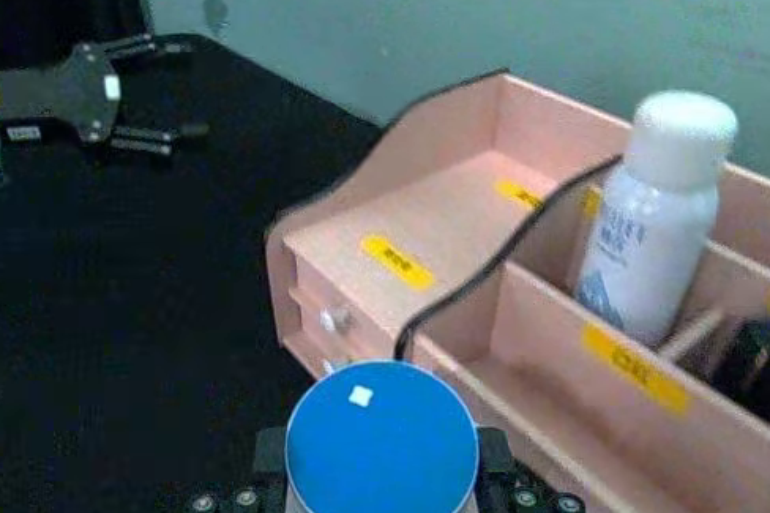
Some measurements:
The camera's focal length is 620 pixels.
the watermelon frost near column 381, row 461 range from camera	5.8 in
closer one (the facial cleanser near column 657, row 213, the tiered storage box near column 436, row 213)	the facial cleanser
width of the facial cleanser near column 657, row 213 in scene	1.7 in
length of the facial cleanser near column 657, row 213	3.9 in
